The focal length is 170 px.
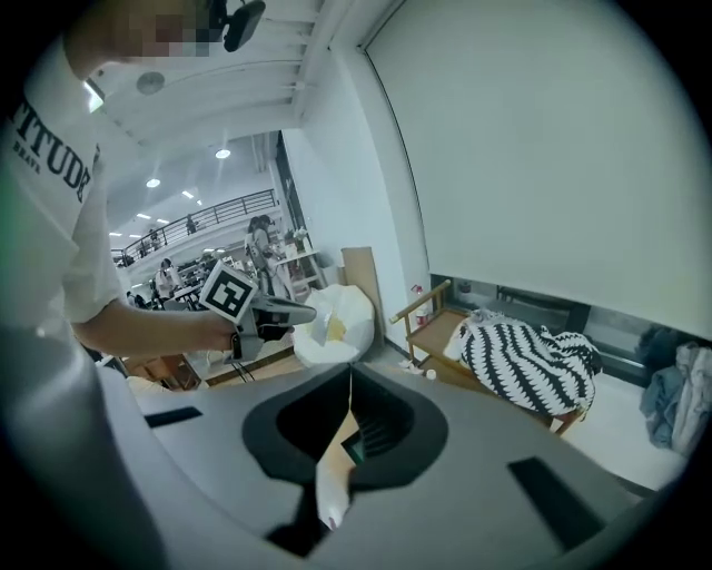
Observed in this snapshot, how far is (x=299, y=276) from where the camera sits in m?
2.244

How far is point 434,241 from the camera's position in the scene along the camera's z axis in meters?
0.999

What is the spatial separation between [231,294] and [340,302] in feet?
5.060

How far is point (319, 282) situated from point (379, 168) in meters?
1.570

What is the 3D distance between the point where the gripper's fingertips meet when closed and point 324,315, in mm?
220

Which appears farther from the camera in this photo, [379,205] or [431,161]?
[379,205]

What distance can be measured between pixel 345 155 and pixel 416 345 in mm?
1394

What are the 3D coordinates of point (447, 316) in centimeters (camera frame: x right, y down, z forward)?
(47.3, 15.6, 77.0)

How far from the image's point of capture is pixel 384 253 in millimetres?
1194

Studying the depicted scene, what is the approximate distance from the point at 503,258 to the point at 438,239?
400 millimetres

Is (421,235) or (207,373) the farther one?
(207,373)

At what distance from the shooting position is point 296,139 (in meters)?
1.923

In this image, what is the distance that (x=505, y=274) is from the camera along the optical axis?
662 millimetres

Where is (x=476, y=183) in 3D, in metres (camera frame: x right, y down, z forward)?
(0.589, -0.489, 0.624)

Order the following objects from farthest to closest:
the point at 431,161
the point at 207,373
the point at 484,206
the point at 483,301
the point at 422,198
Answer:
the point at 207,373 > the point at 483,301 > the point at 422,198 > the point at 431,161 > the point at 484,206

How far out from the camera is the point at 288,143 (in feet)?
7.554

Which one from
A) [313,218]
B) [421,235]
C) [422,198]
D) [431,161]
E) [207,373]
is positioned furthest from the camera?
[313,218]

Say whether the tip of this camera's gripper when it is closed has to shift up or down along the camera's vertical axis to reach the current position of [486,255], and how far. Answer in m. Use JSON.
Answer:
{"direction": "up", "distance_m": 0.208}

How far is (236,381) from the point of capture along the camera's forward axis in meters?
1.469

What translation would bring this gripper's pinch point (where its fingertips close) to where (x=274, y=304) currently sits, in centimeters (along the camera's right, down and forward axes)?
(-13.1, -2.0, 17.2)

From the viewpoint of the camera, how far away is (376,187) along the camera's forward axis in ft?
3.228

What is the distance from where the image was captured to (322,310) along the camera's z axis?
1.065 feet

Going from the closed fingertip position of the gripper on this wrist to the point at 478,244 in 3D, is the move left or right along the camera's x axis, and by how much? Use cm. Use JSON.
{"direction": "right", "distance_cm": 66.0}

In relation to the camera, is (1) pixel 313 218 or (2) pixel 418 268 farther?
(1) pixel 313 218

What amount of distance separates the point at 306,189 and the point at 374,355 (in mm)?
2462

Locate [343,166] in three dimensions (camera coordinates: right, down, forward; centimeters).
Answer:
(-8.2, -98.0, 121.5)

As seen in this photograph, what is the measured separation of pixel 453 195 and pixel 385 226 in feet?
1.492
